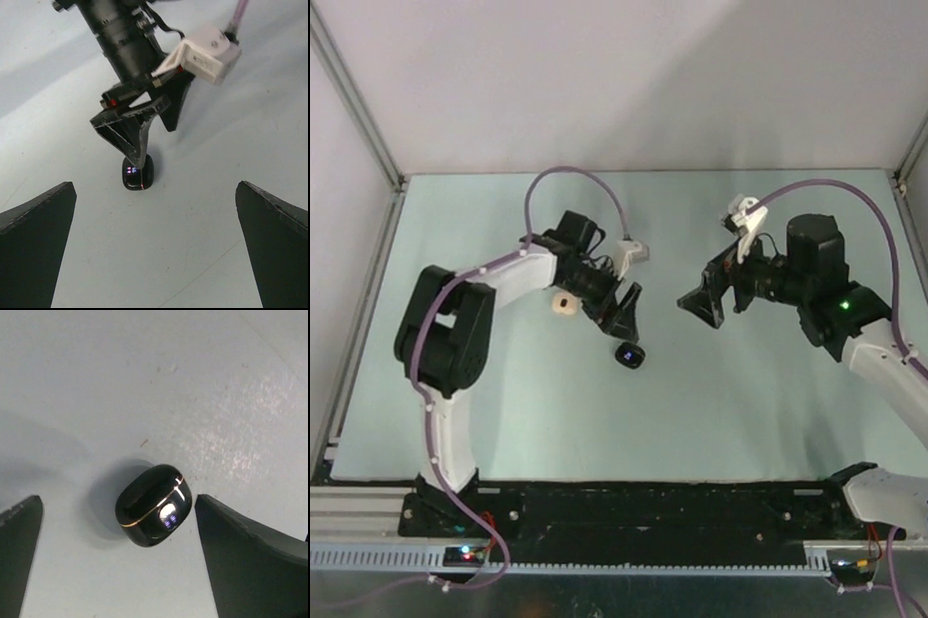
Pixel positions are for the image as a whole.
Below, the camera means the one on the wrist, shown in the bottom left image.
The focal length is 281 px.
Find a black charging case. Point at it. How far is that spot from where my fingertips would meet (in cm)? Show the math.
Where the fingertips would meet: pixel (120, 502), depth ≈ 14.9 cm
Black charging case: pixel (153, 505), depth ≈ 17.1 cm
Ahead = object depth - fingertip depth = 17.1 - 14.9 = 2.2 cm
Right of the fingertips ≈ 2.0 cm
Down from the fingertips ≈ 0.5 cm
Distance = sqrt(ahead^2 + right^2 + down^2) = sqrt(2.2^2 + 2.0^2 + 0.5^2) = 3.0 cm
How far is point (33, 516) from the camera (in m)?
0.133
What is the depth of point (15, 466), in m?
0.153
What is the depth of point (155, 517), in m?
0.171
